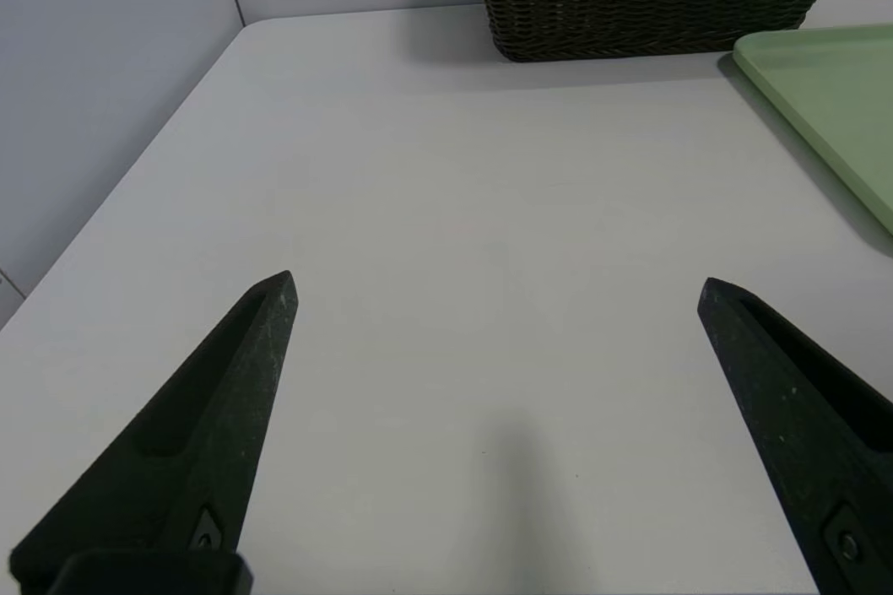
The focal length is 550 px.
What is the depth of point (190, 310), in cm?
25.8
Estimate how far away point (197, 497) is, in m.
0.073
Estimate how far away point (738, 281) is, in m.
0.246
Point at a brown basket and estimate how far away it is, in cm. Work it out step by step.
Location: (641, 25)
Edges: (490, 31), (769, 31)
Apparent span = 769 - 490 = 279 px
Physical span ≈ 21.5 cm
Depth = focal length · physical span / apparent span = 550 · 21.5 / 279 = 42.4 cm
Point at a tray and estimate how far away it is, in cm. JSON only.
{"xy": [885, 118], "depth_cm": 33.4}
